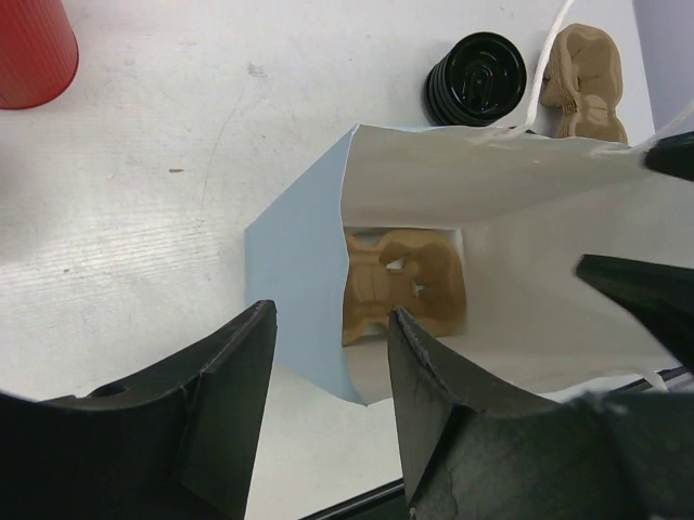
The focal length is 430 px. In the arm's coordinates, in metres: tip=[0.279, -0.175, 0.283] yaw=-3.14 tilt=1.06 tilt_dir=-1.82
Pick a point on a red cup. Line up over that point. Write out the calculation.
Red cup: at (39, 54)
Going straight down, the gripper lands at: (226, 313)
Gap right in the picture ≈ -0.147 m
Gap up in the picture ≈ 0.180 m
Picture right, in the arm's axes = (cos(yaw), sin(yaw)) = (cos(-3.14), sin(-3.14)) = (-1.000, -0.002)
Picture up, in the arm's axes = (-sin(yaw), cos(yaw)) = (0.002, -1.000)
Move = gap right × picture right + gap up × picture up = -0.147 × (-1.000, -0.002) + 0.180 × (0.002, -1.000) = (0.147, -0.180) m
New position = tip + move = (0.279, -0.175) + (0.147, -0.180) = (0.426, -0.355) m
Distance to move = √(0.147² + (-0.180)²) = 0.232 m
Lined up to begin with (within 0.02 m)? 0.232 ≥ 0.02, so no
